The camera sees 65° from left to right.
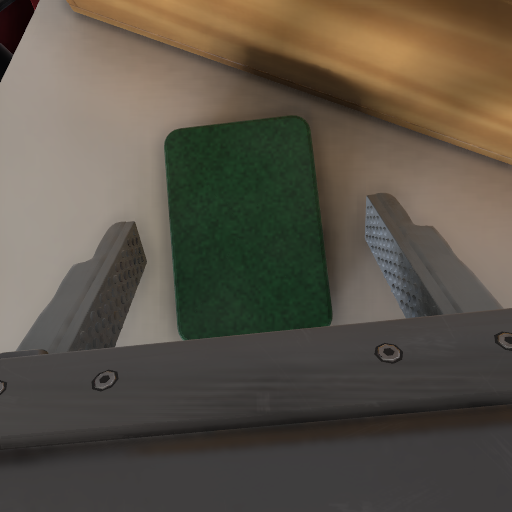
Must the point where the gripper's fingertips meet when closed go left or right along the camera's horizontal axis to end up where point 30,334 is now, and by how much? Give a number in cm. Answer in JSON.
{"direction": "left", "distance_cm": 5.8}

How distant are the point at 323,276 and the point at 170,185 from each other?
7.6 centimetres

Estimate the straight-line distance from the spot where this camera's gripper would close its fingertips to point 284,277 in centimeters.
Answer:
2.4

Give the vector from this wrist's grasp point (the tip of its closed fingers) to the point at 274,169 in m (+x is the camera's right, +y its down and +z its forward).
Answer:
(0.009, -0.026, 0.009)

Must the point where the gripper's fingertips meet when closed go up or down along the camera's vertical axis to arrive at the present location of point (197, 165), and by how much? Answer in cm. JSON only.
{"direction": "up", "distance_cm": 2.8}

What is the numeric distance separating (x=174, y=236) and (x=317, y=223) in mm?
61

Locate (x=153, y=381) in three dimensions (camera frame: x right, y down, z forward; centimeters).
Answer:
(-1.8, 2.2, 7.1)

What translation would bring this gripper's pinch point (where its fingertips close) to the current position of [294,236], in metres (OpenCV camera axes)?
(0.018, 0.003, 0.005)

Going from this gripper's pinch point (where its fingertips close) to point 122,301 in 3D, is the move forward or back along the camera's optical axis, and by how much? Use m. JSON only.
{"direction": "back", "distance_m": 0.027}

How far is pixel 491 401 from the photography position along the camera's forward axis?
61mm

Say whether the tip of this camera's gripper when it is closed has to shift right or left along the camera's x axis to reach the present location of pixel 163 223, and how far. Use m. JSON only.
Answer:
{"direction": "left", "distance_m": 0.046}

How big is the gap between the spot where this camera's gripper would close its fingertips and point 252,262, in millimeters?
14

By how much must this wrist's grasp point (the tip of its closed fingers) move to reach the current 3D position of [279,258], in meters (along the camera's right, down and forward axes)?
(0.011, 0.012, 0.004)

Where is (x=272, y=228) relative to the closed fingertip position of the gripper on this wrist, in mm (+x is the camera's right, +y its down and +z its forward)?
(8, -1, 6)

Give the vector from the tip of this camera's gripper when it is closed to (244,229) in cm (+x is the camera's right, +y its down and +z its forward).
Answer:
(-0.3, 0.0, 0.6)

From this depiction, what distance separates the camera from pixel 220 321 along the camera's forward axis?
0.545 ft

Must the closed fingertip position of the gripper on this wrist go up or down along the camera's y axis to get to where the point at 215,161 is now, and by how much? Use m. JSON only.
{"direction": "up", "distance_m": 0.030}

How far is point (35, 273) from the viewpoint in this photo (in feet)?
0.676

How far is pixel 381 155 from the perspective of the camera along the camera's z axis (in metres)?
0.203

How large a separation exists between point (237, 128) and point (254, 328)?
0.086 metres
